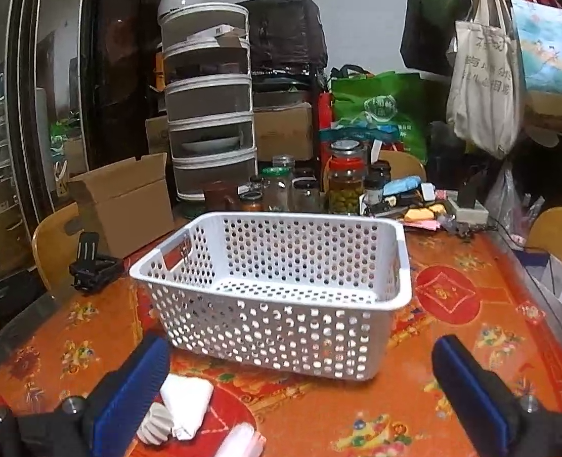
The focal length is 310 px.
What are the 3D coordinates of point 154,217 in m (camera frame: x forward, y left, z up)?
(0.707, 0.305, 0.029)

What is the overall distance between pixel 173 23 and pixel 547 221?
107.1 centimetres

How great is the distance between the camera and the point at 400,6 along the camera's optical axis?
1177 millimetres

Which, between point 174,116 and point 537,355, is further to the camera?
point 174,116

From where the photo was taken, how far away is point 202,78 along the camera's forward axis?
0.676 m

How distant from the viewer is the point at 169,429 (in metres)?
0.241

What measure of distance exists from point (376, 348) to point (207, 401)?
182mm

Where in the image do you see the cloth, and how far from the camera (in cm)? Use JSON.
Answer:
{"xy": [185, 401], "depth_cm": 27.1}

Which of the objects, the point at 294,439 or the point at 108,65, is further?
the point at 108,65

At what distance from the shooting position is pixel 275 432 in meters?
0.259

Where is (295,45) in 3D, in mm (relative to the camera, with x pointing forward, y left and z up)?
(1049, -44, 707)

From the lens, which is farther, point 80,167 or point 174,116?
point 80,167

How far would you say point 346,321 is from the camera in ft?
0.848

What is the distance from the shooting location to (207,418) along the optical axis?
0.911 feet

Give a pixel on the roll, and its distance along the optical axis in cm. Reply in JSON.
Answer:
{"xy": [234, 455], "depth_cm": 21.1}

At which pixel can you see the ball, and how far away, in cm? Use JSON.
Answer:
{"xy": [155, 425], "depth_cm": 23.2}

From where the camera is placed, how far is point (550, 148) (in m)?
0.726

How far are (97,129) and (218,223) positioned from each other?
87.5cm

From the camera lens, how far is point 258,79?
1093 mm

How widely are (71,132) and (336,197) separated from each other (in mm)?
1566
